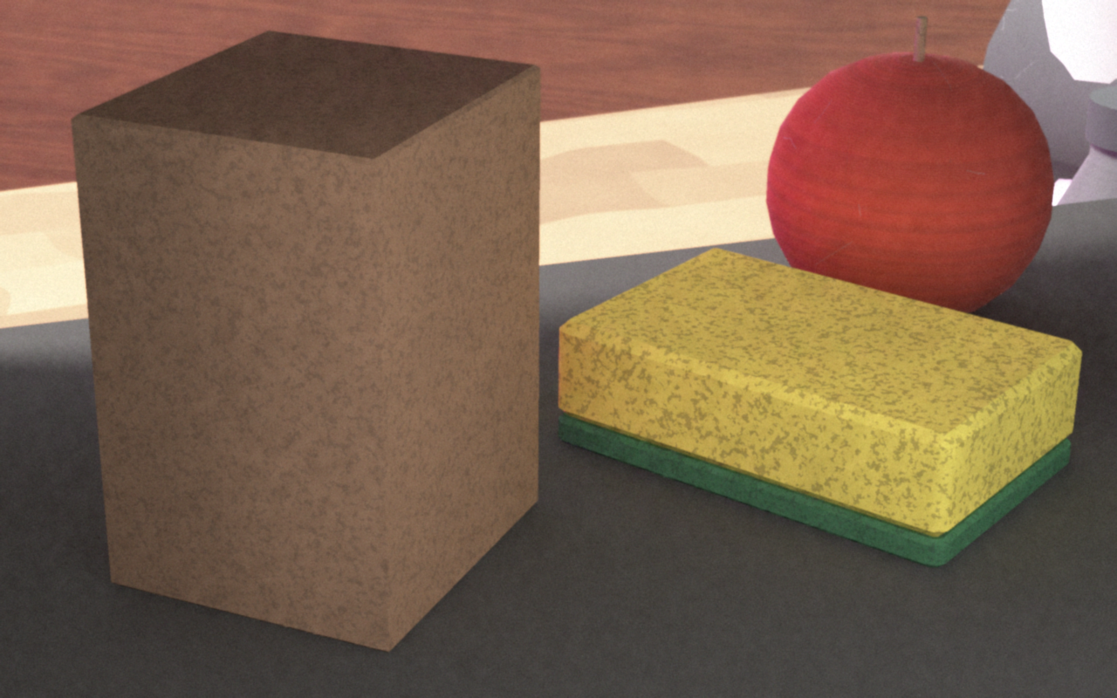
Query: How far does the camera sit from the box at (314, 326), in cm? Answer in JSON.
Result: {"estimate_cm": 33.7}
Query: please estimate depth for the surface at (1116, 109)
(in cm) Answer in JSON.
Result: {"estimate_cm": 62.7}
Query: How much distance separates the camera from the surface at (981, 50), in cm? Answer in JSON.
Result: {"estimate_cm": 311.8}
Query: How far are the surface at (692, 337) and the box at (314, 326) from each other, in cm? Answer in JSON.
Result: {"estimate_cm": 10.3}
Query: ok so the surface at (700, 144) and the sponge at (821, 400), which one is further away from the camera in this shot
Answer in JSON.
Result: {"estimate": "surface at (700, 144)"}
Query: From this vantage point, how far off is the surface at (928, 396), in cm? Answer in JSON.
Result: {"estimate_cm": 39.0}
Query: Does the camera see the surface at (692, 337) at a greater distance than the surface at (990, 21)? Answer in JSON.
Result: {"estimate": false}
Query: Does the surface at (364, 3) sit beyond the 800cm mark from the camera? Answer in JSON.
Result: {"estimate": false}
